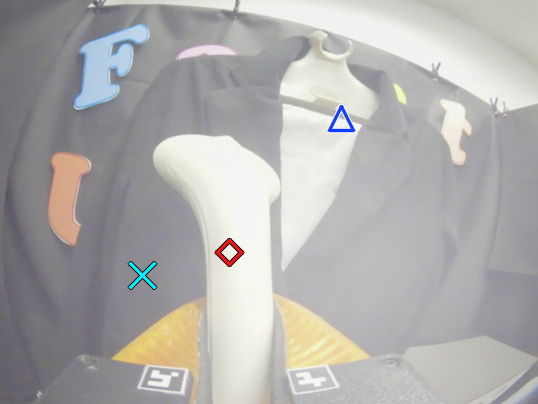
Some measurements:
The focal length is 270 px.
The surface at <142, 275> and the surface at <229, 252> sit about 13 cm from each other.
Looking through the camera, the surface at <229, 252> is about 12 cm away.
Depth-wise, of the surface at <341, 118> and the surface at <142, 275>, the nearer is the surface at <142, 275>.
